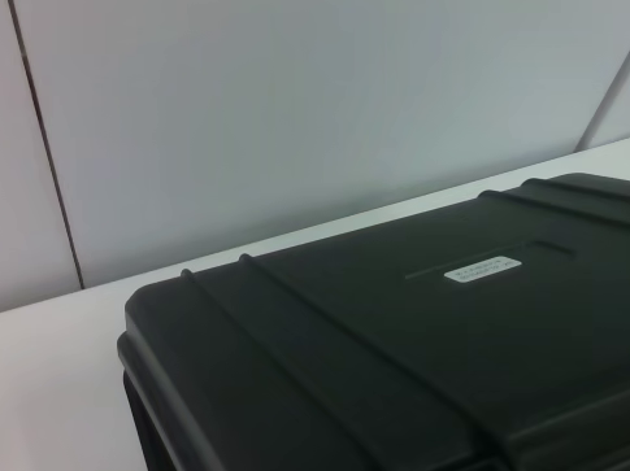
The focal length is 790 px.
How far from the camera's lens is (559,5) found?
0.570m

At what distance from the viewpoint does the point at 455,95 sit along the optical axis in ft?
1.959

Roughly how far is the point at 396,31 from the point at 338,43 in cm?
4.3

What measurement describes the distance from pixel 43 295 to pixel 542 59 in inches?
16.06

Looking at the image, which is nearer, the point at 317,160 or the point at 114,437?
the point at 114,437

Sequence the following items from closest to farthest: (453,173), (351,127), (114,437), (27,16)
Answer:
(27,16), (114,437), (351,127), (453,173)

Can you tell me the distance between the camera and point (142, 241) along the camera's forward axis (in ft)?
1.879

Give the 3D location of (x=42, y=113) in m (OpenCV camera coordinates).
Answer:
(-0.152, -0.068, 0.453)

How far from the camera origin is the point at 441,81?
577 mm

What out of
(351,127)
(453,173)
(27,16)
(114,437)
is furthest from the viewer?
(453,173)

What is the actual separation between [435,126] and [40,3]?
0.313 m

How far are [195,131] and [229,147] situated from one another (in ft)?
0.104

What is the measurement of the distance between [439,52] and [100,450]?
341 mm

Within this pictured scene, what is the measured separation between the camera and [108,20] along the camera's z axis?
0.425 metres

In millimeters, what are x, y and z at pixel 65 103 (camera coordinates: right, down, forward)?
(-139, -74, 453)

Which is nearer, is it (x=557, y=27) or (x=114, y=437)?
(x=114, y=437)

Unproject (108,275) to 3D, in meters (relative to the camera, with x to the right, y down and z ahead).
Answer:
(-0.150, 0.029, 0.586)

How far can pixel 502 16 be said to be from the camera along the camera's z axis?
55.2 cm

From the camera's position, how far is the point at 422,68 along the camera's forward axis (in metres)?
0.558

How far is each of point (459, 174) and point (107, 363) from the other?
1.086ft

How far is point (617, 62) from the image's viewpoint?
65.3 cm

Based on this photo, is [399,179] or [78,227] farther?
[399,179]

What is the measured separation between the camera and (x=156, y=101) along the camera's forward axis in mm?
479
